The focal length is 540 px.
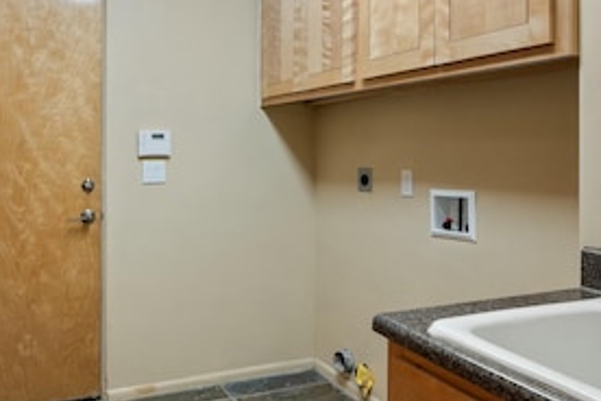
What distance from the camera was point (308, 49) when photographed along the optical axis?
2.35m

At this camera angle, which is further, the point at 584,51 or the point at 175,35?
the point at 175,35

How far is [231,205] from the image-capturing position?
9.16 feet

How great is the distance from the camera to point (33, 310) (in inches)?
93.3

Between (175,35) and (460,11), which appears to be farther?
(175,35)

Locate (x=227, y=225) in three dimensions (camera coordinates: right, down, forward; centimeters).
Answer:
(-39, 12, 279)

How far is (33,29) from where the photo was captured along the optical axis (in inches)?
88.2

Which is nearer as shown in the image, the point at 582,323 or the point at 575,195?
the point at 582,323

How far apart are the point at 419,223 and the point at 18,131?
1774mm

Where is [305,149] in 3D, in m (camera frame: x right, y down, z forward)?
(0.01, -0.29, 2.97)

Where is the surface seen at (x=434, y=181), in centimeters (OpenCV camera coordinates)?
(50, -9, 224)

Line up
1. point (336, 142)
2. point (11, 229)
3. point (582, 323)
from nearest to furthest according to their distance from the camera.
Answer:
point (582, 323) < point (11, 229) < point (336, 142)

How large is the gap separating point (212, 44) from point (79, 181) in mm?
947

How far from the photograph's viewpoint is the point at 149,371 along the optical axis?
8.70ft

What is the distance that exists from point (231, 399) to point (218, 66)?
5.34ft

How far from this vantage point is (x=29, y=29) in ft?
7.32

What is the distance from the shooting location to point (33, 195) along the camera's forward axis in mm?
2319

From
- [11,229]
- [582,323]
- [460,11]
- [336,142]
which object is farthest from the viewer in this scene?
[336,142]

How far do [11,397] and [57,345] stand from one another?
11.4 inches

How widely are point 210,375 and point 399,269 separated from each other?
1127mm

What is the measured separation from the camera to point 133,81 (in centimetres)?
247

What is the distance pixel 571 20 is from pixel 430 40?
43 cm

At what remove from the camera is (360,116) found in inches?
104
